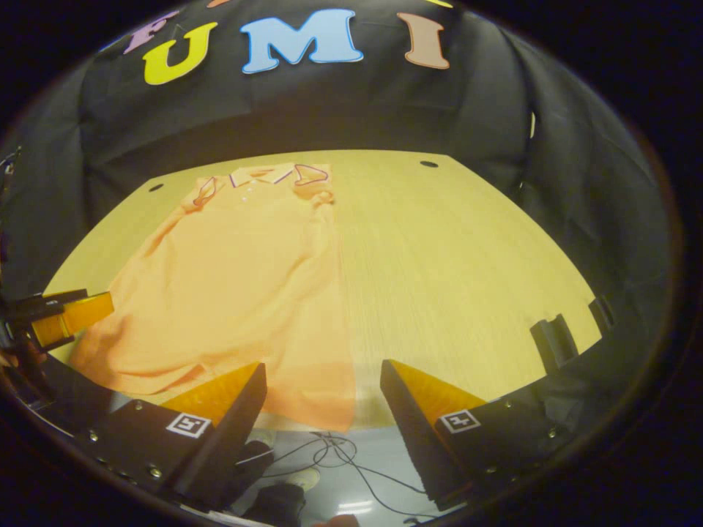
From the lens, the point at x=441, y=337 is about 8.2 in away.
Depth-wise, the point at x=344, y=274 exceeds the point at x=327, y=423 by 4.8 in.
Relative to the camera, the point at x=152, y=258 sits at a depth of 10.5 in.
The point at x=444, y=336 is at a depth of 8.3 in.
The camera sees the point at x=283, y=178 at a depth of 19.0 in.
The point at x=418, y=217 appears at a camera distance of 14.6 in.
The actual distance between the point at x=441, y=337 and the point at x=327, y=423 is close to 5.4 in.
